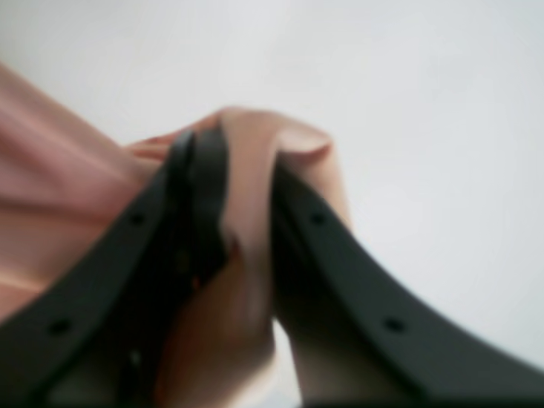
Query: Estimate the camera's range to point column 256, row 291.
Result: The camera is 0.092 m from point column 256, row 291.
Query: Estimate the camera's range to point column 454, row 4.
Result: The camera is 0.367 m from point column 454, row 4.
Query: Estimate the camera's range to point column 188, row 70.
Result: The camera is 0.432 m from point column 188, row 70.
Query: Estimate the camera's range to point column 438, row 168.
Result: The camera is 0.455 m from point column 438, row 168.
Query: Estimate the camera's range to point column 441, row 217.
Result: The camera is 0.489 m from point column 441, row 217.
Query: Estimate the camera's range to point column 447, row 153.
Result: The camera is 0.445 m from point column 447, row 153.
